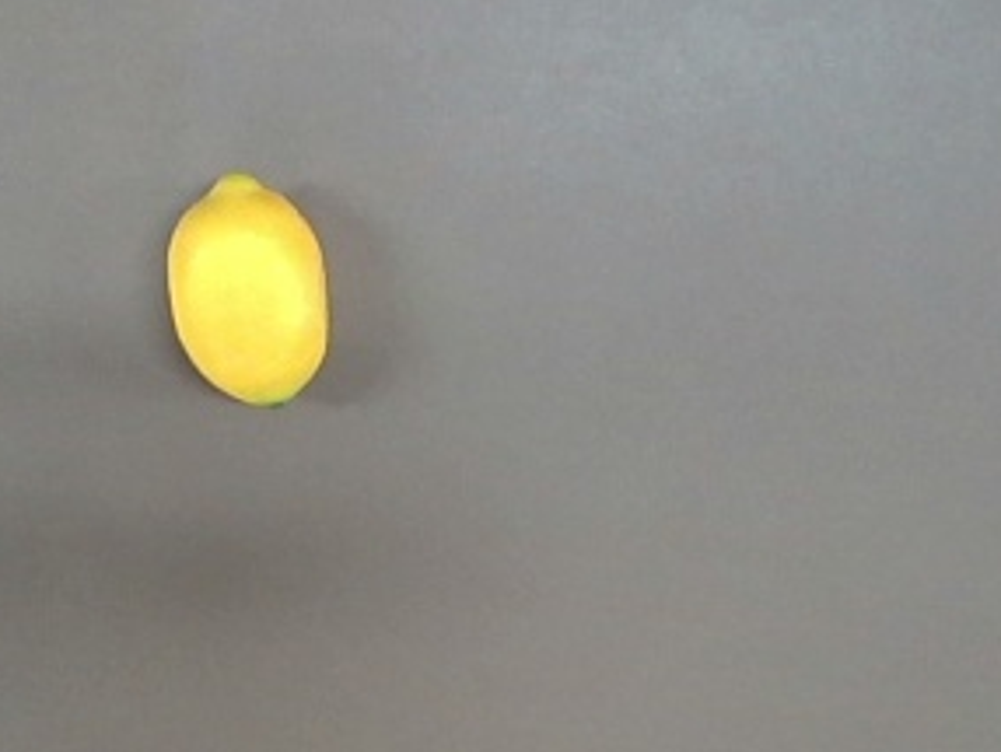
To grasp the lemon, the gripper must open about 0.059 m.
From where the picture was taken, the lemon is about 0.512 m away.
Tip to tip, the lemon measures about 0.088 m.
